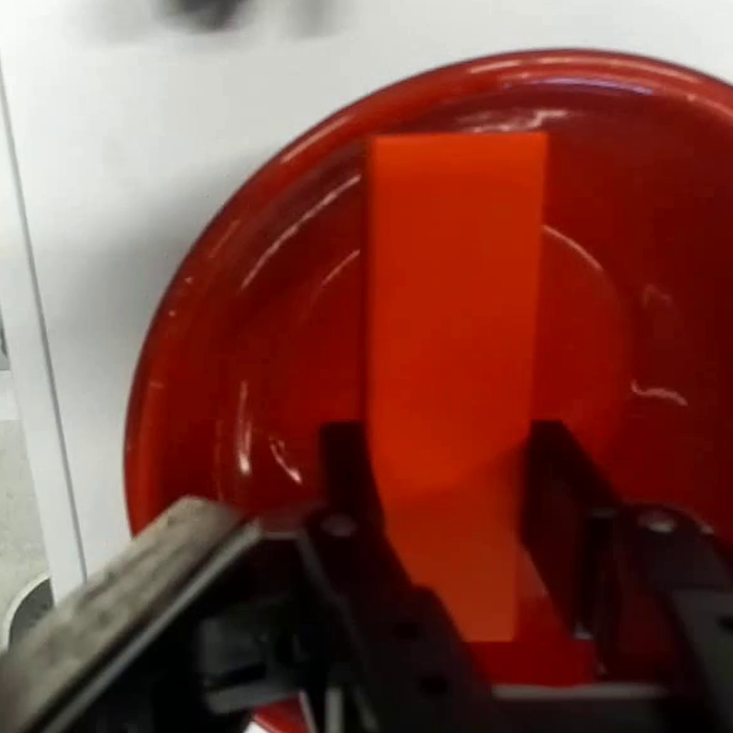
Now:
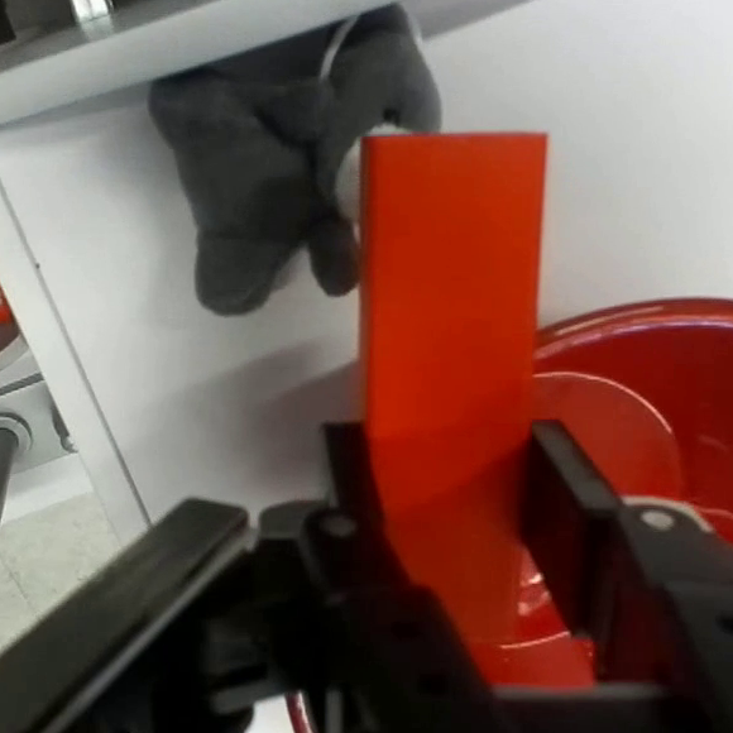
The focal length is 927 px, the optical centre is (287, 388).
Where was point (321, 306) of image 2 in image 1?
[278, 69]
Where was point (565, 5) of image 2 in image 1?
out of view
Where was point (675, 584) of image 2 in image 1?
on the gripper
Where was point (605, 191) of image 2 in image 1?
[611, 21]
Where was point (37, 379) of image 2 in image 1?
out of view
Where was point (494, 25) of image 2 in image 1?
out of view
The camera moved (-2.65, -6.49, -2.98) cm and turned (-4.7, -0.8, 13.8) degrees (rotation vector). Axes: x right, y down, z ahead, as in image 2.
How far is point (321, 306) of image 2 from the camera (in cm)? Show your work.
Match in image 1: (278, 69)
Lens distortion: small
Corrected for the turn = (278, 69) rotated by (4.7, 0.8, -13.8) degrees = (203, -7)
Parallax in y = -7 - 306 = -313 px
Pixels from centre = -7 - 388 = -395 px
Depth = (focal length * move down - pixels from centre * move ahead) / parallax = (927 * (-6.49) - (-395) * (-2.98)) / (-313) = (-6016.23 - 1177.1) / (-313) = -7193.33 / (-313) = 23.0 cm
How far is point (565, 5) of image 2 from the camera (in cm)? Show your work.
Match in image 1: out of view, so can't triangulate
Estimated depth ≈ 20.7 cm
